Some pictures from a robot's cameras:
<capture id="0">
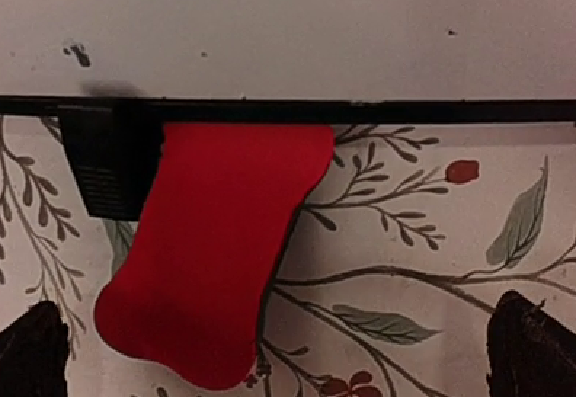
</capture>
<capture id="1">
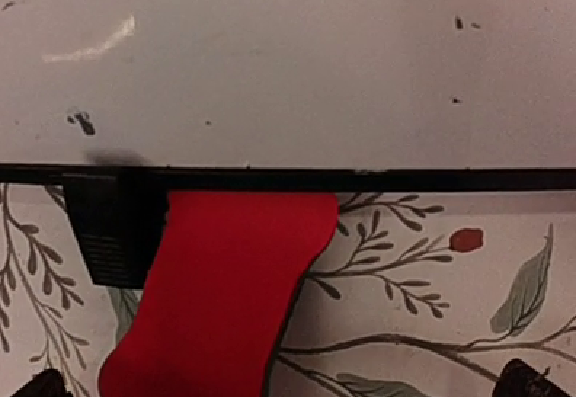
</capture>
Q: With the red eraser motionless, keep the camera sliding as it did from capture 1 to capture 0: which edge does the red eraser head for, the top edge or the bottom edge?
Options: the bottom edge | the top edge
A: the top edge
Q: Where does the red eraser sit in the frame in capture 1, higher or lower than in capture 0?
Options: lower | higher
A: lower
